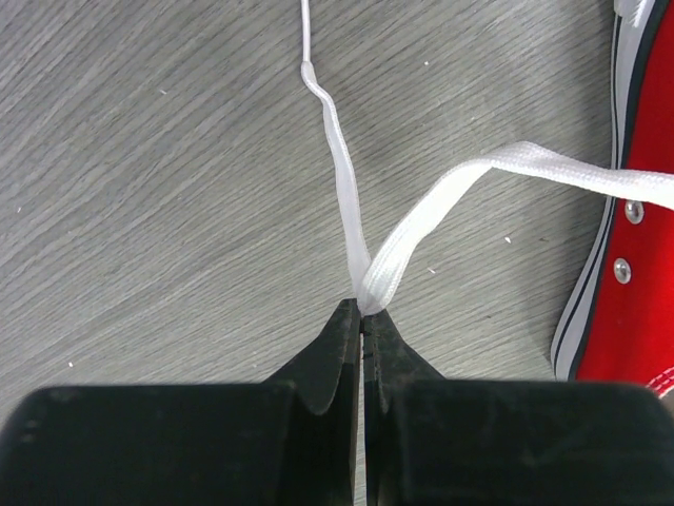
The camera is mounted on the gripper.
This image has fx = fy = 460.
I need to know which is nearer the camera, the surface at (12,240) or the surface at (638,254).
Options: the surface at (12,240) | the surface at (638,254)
the surface at (638,254)
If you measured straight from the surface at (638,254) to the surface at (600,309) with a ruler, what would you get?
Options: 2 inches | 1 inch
1 inch
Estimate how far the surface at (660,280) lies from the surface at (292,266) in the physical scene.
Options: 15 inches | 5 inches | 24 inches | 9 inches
5 inches
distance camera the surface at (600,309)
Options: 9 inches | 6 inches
6 inches
